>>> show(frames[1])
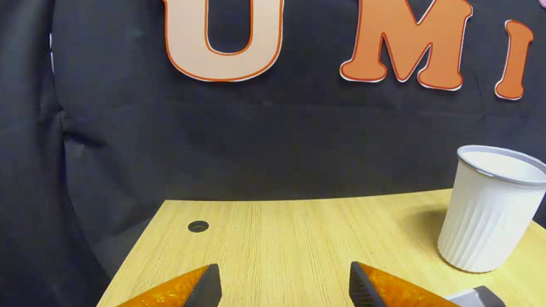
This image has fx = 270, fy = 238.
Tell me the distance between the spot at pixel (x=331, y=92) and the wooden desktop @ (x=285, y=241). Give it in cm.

32.5

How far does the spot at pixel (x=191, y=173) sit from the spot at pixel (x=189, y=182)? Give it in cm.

2.4

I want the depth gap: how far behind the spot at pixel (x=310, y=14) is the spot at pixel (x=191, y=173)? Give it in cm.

15.2

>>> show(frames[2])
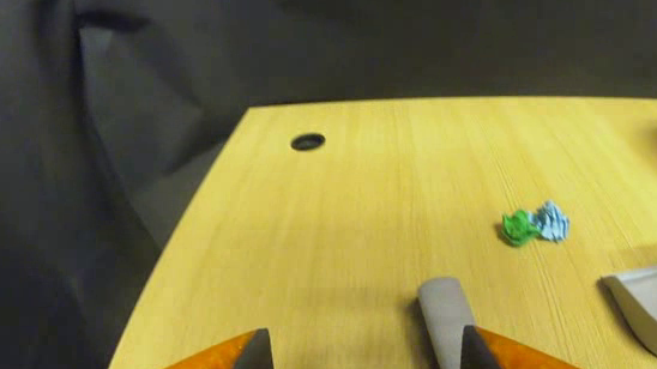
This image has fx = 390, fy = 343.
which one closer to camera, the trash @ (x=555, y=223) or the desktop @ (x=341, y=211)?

trash

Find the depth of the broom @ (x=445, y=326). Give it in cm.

25.1

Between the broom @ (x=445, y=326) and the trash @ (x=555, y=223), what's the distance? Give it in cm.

20.8

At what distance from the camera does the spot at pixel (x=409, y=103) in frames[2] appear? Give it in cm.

62.6

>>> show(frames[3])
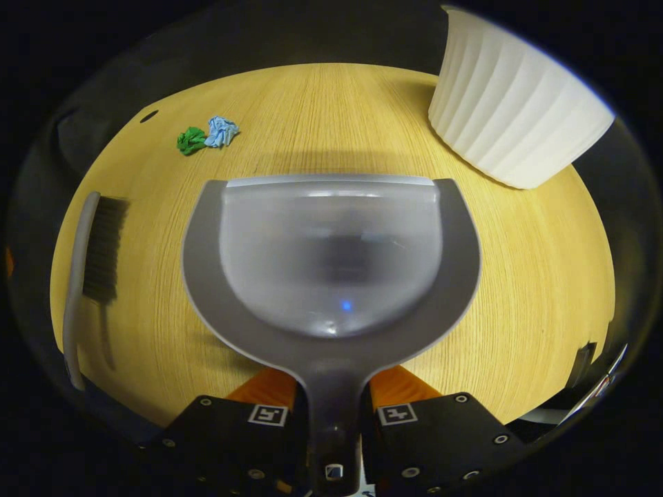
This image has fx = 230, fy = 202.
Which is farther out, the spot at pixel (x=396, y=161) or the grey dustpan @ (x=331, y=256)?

spot at pixel (x=396, y=161)

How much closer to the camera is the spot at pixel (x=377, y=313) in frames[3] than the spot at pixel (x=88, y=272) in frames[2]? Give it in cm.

37.2

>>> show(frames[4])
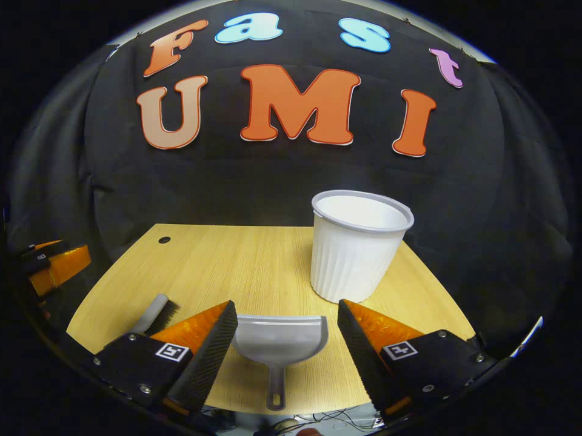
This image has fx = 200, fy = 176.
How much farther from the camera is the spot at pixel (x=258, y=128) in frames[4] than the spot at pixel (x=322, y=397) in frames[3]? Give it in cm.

35.1

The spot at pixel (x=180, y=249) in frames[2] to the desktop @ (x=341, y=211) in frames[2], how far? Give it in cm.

19.7

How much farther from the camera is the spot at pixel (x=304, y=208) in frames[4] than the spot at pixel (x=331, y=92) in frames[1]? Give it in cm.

9.5

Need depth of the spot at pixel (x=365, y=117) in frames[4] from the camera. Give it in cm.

41.1

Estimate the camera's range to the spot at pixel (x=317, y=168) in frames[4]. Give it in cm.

49.8

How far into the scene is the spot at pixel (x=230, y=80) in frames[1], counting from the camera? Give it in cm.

45.2

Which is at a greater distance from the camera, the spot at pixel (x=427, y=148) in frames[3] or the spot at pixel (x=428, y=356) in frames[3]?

spot at pixel (x=427, y=148) in frames[3]

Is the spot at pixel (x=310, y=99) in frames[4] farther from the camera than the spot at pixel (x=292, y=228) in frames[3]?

Yes.

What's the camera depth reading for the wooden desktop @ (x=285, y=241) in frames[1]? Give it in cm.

46.4

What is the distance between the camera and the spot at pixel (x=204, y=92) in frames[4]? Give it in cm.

36.6

